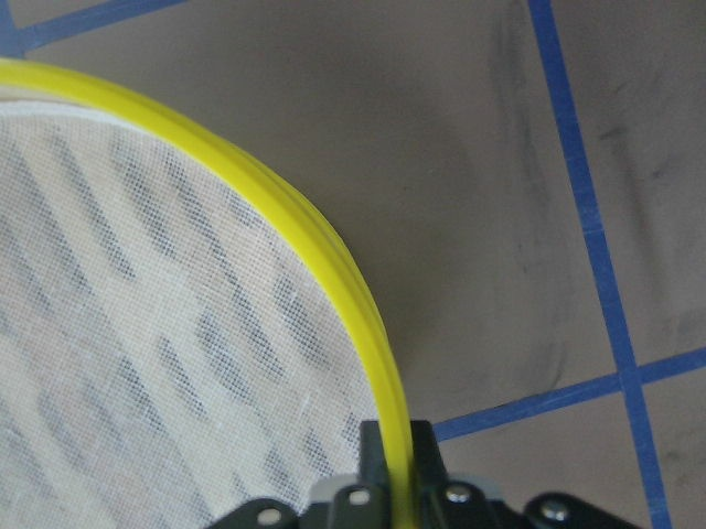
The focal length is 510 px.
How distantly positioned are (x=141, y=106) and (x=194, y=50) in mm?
131

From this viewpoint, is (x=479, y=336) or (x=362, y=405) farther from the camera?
(x=479, y=336)

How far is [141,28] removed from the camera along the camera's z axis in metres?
0.23

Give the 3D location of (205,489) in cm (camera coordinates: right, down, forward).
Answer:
(-5.0, 7.4, 16.4)

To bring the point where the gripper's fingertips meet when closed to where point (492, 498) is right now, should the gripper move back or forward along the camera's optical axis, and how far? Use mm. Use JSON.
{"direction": "back", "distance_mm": 41}

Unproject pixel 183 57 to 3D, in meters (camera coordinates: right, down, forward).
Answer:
(-0.081, -0.094, 0.235)

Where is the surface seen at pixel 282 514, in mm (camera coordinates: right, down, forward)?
(-16, 52, 105)

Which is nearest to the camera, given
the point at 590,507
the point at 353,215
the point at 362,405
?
the point at 590,507

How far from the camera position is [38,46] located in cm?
23.4

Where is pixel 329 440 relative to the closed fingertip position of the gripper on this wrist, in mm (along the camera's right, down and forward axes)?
(-20, -4, 0)

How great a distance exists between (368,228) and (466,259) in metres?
0.05

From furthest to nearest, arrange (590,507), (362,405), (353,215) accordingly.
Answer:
(353,215) → (362,405) → (590,507)

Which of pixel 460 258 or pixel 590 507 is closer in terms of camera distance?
pixel 590 507

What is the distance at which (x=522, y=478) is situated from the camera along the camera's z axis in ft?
0.84

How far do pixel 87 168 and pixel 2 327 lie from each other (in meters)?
0.06

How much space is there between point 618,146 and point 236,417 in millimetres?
208

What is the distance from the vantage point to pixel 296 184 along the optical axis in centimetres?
24.1

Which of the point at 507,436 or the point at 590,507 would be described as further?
the point at 507,436

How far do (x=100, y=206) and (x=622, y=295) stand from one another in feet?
0.75

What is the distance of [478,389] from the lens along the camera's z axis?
25.2cm

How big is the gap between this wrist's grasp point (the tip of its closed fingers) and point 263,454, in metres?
0.04

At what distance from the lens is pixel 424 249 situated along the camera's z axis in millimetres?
245

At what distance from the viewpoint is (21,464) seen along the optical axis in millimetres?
163

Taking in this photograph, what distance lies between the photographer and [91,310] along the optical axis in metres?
0.16

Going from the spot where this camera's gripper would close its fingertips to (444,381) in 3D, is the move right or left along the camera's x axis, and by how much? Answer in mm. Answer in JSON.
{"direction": "right", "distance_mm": 31}

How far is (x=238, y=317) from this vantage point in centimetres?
15.9

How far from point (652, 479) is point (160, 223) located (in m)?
0.26
